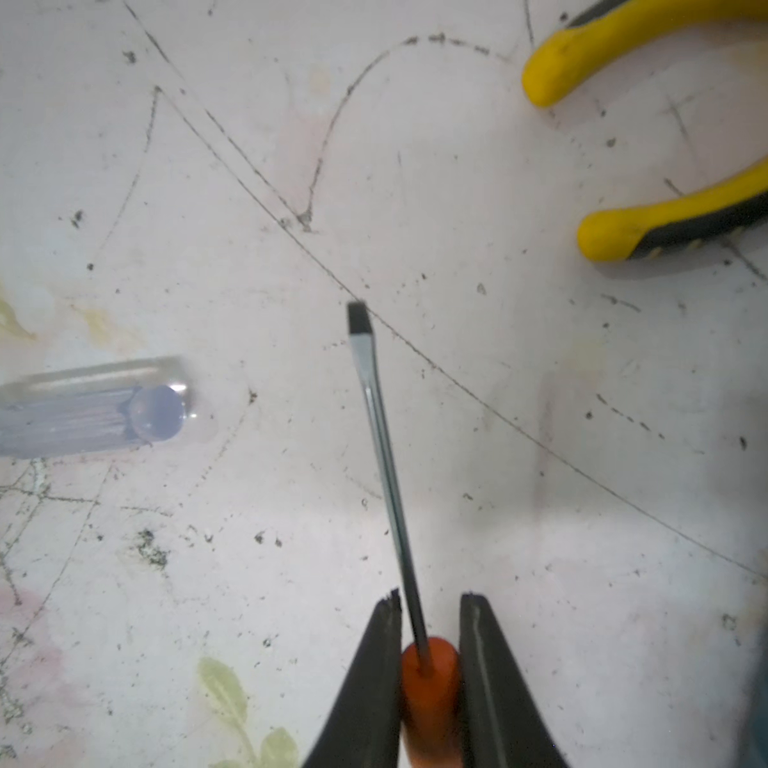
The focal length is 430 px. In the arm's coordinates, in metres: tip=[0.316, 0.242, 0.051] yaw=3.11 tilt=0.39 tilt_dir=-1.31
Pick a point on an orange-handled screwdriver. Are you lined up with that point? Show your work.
Orange-handled screwdriver: at (427, 672)
Spot straight below the gripper: (443, 543)
Offset right in the image ≈ 0.002 m
Offset up in the image ≈ 0.007 m (as if seen from straight overhead; perspective puts the point's pixel below the landing spot)
Image right, in the arm's axes = (cos(yaw), sin(yaw)) = (cos(3.11), sin(3.11)) = (-1.000, 0.032)
Image up, in the arm's axes = (-sin(yaw), cos(yaw)) = (-0.032, -1.000)
Move = offset right · image right + offset up · image up = 0.002 · (-1.000, 0.032) + 0.007 · (-0.032, -1.000) = (-0.002, -0.007) m
New position = tip + move = (0.316, 0.242) + (-0.002, -0.007) = (0.314, 0.235) m
Distance to move = √((-0.002)² + (-0.007)²) = 0.007 m
Lined up (within 0.02 m)? 0.007 < 0.02, so yes
